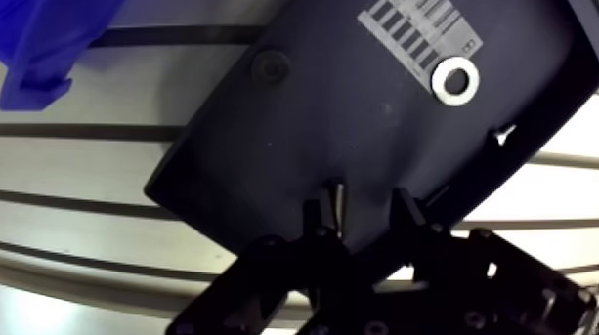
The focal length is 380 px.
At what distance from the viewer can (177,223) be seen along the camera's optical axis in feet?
0.680

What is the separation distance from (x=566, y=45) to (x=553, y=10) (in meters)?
0.020

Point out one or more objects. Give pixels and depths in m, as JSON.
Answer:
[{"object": "flat silver washer", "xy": [456, 82], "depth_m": 0.161}, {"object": "white barcode label", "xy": [417, 24], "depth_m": 0.149}, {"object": "flat black plastic tray", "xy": [306, 106], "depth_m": 0.168}]

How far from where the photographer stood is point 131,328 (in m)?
0.240

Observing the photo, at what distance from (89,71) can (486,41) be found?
192 millimetres

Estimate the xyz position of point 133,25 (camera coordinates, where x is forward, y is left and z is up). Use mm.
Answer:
(152, 76, 65)

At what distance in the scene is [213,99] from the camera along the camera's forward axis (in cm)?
14.4

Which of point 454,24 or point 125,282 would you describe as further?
point 125,282

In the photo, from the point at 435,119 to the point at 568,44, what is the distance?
0.283ft

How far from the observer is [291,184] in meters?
0.188

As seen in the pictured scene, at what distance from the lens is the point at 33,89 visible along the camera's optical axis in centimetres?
11.1

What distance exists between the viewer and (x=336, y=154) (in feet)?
0.591

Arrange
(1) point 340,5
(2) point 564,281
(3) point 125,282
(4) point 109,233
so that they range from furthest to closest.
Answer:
(3) point 125,282, (4) point 109,233, (1) point 340,5, (2) point 564,281

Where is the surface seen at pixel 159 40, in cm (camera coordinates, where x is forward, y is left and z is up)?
(15.9, 6.5, 5.9)

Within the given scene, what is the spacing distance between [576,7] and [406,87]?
90 mm

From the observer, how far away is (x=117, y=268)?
229 millimetres

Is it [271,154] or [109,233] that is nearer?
[271,154]

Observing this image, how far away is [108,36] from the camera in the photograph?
0.156 meters
